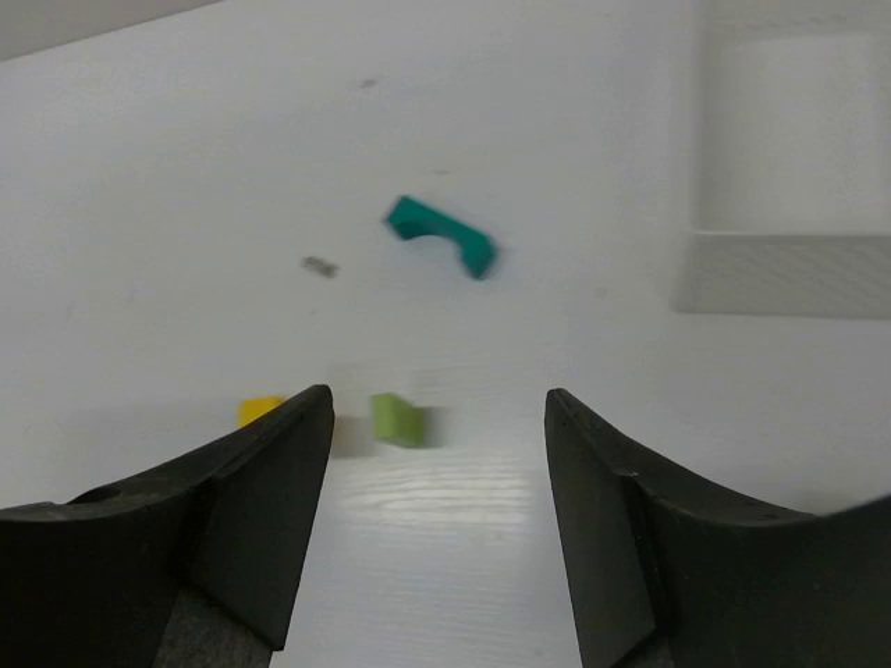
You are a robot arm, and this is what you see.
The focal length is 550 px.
**which direction does the lime-green block located at <397, 418> need to be dragged to reach the white perforated tray located at <787, 237>, right or left?
(A) left
(B) right**
B

**Quick one: in the image, is the white perforated tray located at <787, 237> down or up from the lime-green block located at <397, 418>?
(A) down
(B) up**
B

**Does a 6 centimetres forward stroke of the gripper carry the fingertips past the white perforated tray located at <787, 237>?
(A) No
(B) Yes**
A

